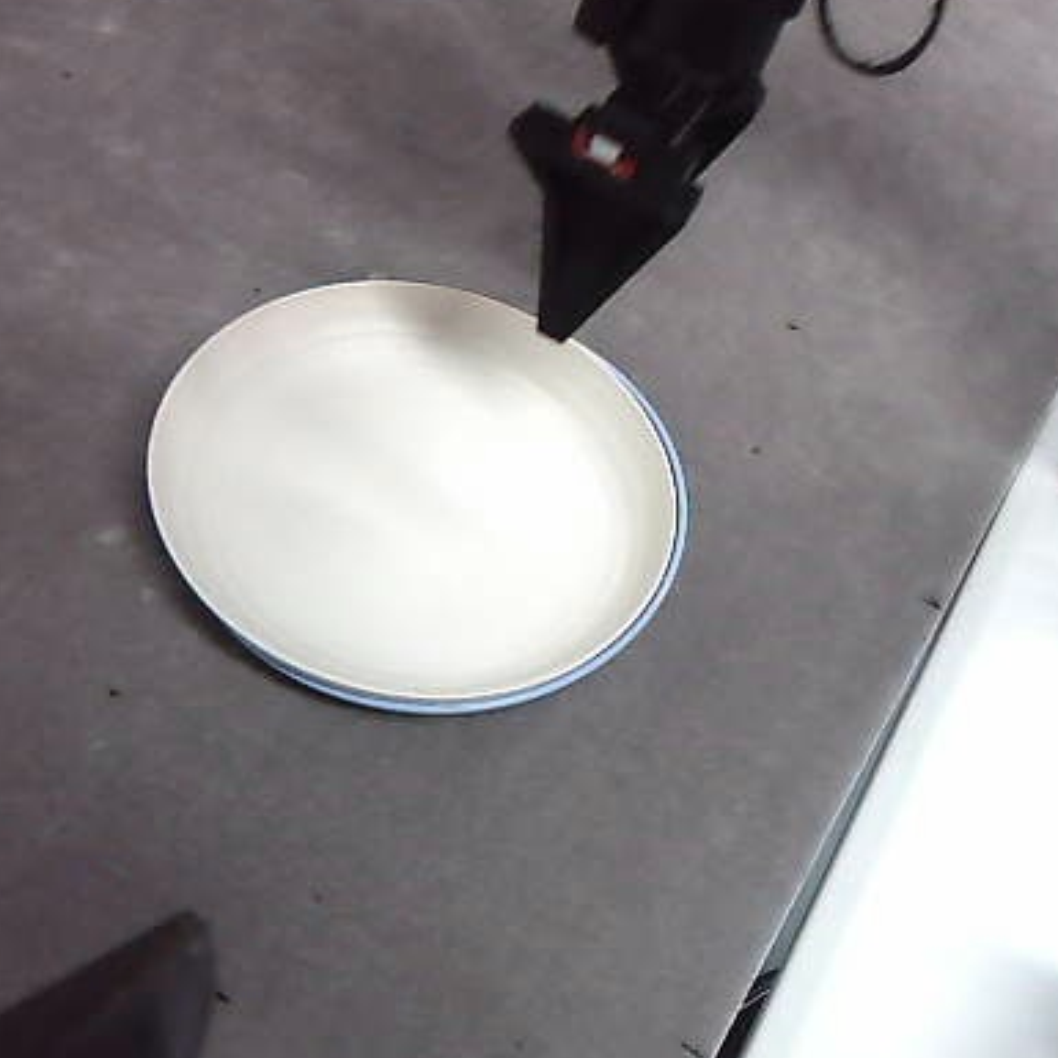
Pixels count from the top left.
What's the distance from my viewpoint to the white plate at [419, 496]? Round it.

~52 centimetres

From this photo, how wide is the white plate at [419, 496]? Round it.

~21 centimetres

